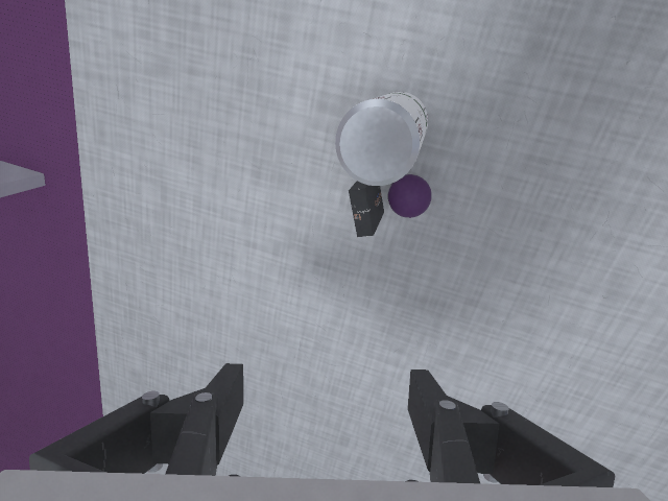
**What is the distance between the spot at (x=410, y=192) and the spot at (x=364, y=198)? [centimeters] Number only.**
4.6

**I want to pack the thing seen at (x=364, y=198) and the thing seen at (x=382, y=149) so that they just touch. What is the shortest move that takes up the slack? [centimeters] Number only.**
2.2

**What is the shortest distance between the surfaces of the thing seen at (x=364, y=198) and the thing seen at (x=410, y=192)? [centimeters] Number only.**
0.9

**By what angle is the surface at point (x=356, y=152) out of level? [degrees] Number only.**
0

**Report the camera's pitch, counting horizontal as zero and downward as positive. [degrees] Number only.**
62

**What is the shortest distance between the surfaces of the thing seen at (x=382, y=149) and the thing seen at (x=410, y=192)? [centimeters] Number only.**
1.9

